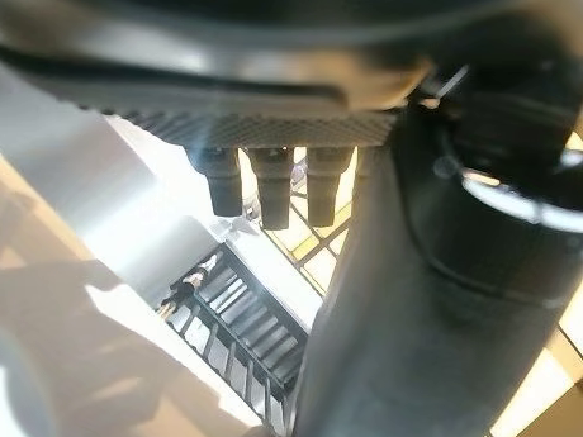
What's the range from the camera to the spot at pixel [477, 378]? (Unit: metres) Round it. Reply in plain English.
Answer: In camera coordinates, the spot at pixel [477, 378] has a depth of 0.06 m.
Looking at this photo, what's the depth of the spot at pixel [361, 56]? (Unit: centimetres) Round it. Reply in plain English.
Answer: Along the camera's viewing axis, the spot at pixel [361, 56] is 5 cm out.
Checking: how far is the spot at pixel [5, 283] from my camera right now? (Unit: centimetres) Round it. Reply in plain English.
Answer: The spot at pixel [5, 283] sits 9 cm from the camera.
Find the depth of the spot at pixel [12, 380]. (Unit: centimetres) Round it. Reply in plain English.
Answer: The estimated depth of the spot at pixel [12, 380] from the camera is 7 cm.
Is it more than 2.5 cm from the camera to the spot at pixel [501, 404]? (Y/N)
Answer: Y
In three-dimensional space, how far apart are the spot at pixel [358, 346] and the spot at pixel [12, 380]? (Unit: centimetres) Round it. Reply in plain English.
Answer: The distance separating the spot at pixel [358, 346] and the spot at pixel [12, 380] is roughly 6 cm.
